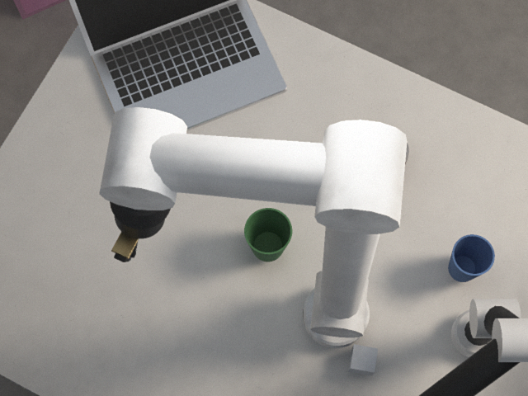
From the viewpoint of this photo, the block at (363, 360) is 1.6 m away.
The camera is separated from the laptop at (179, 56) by 1.8 m.
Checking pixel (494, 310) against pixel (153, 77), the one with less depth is pixel (494, 310).
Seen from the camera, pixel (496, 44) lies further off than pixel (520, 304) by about 1.2 m.
